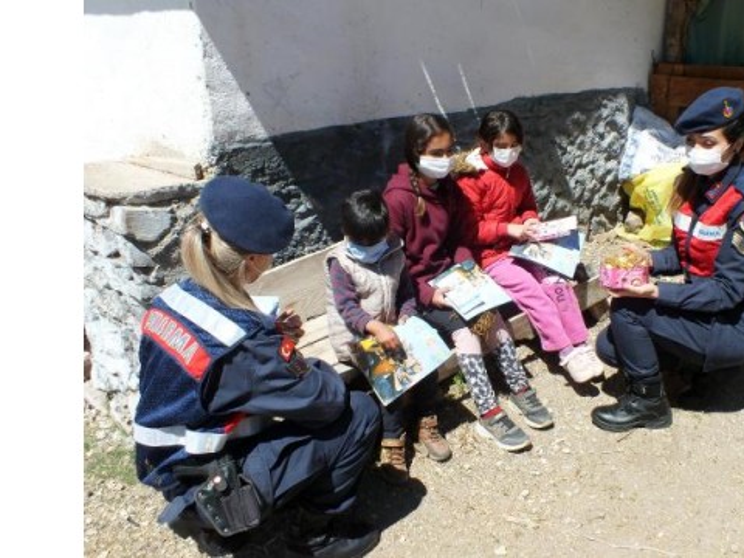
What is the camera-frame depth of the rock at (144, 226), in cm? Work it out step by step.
Edges: (107, 222), (171, 225)
True span across the view ≈ 28.1 cm
Apparent span = √((171 - 107)² + (225 - 222)²) = 64 px
Focal length ≈ 730 px
Distance = focal length × true span / apparent span = 730 × 28.1 / 64 = 320.5 cm
